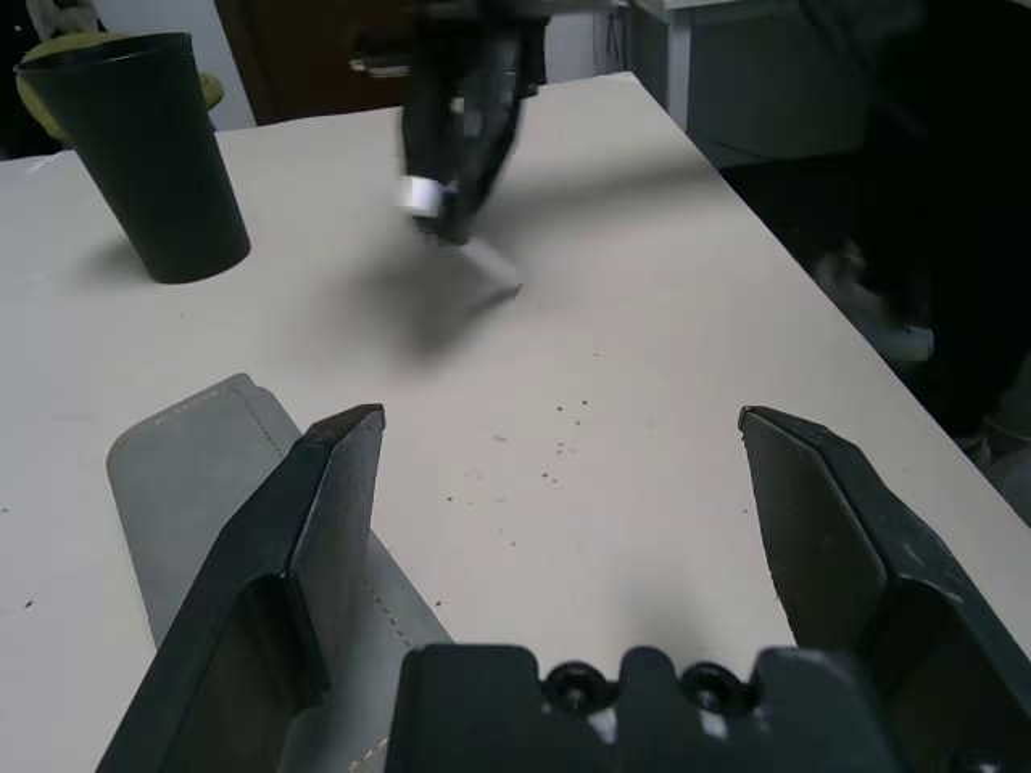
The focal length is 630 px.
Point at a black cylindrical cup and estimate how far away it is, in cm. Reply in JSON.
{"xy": [123, 97], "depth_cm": 30.5}
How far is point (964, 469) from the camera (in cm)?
19.4
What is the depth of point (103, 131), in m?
0.313
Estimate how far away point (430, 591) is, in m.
0.184
